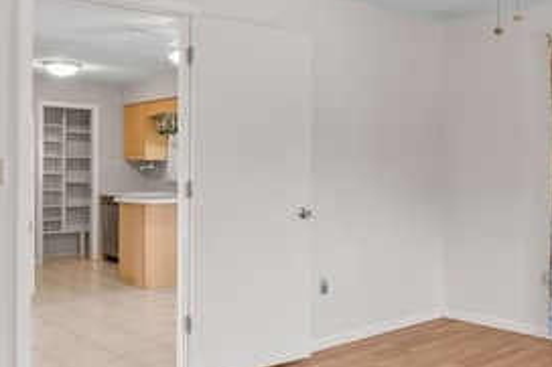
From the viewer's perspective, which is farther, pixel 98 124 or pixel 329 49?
pixel 98 124

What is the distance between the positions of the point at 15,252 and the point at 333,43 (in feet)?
7.84

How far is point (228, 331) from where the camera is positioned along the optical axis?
3.82 meters

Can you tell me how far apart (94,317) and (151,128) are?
379 centimetres

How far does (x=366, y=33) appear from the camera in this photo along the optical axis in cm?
457

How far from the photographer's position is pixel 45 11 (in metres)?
5.20

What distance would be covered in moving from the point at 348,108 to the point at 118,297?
3221 mm

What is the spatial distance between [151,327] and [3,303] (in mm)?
2036

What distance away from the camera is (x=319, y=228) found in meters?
4.37

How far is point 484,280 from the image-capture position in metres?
4.75

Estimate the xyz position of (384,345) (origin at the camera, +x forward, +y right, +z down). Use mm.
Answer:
(4356, 786, 1150)

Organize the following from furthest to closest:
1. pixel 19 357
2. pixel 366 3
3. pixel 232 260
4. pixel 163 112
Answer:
pixel 163 112, pixel 366 3, pixel 232 260, pixel 19 357

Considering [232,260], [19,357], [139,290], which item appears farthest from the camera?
[139,290]

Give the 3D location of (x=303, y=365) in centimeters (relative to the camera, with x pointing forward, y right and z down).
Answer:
(401, 20, 116)

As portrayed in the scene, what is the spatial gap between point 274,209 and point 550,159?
2017 millimetres

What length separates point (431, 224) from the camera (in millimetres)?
5000

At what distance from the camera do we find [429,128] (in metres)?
4.97

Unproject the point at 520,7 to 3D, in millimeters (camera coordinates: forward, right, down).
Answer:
(4333, 1825, -1324)

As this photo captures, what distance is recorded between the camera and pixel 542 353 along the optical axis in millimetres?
3921

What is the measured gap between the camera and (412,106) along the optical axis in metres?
4.87

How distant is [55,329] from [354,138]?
2.72 metres

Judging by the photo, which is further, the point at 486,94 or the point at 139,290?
the point at 139,290

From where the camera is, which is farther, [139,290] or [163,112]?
[163,112]
